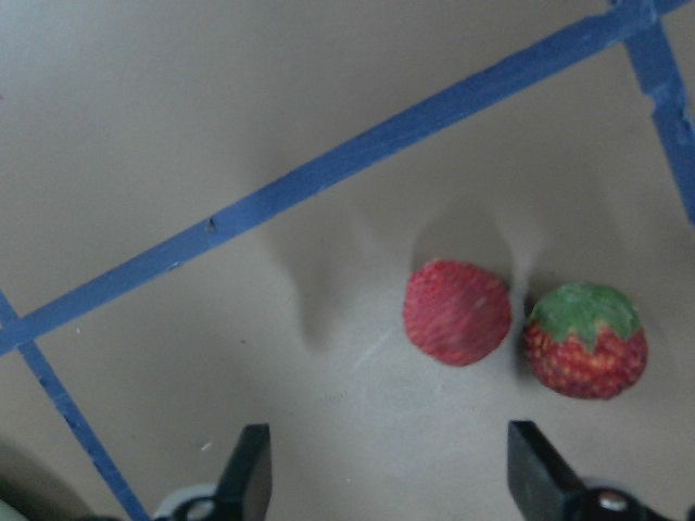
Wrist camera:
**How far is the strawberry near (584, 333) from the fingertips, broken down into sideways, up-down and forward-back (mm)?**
48 right, 43 up, 27 back

